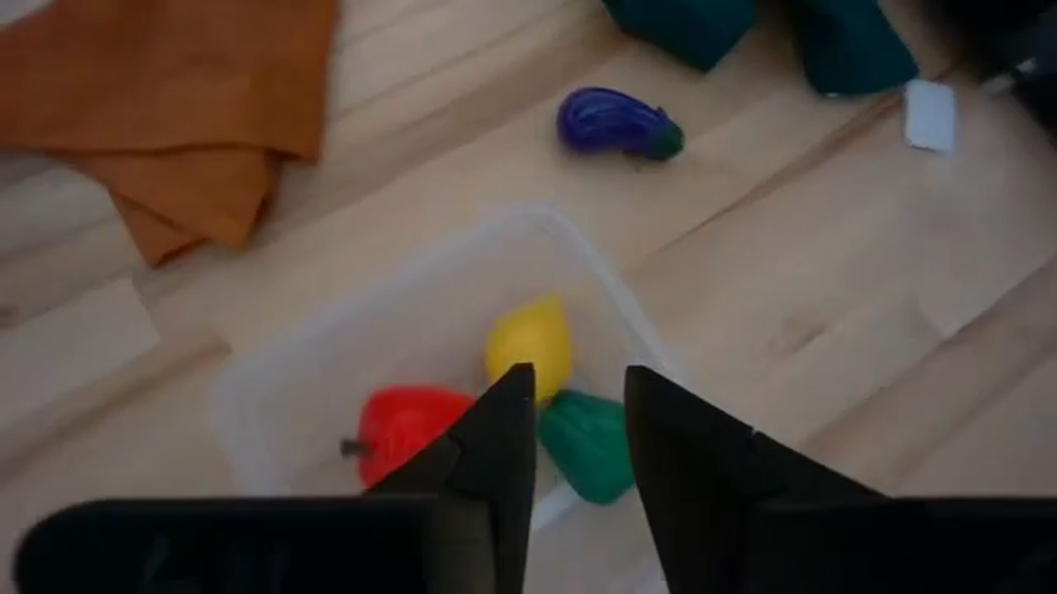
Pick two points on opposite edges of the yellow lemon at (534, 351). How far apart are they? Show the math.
Actual size ~ 4.1 cm
Endpoints: (487, 364), (570, 343)
Size in the image = sqrt((570 - 487)**2 + (364 - 343)**2) = 86 px
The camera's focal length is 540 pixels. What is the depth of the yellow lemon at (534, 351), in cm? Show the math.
Depth = focal length * actual size / size in the image = 540 * 4.1 / 86 = 25.7 cm
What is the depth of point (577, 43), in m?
0.33
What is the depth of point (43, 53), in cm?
27.0
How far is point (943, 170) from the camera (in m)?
0.35
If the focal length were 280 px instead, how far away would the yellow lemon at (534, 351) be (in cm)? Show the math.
Depth = focal length * actual size / size in the image = 280 * 4.1 / 86 = 13.3 cm
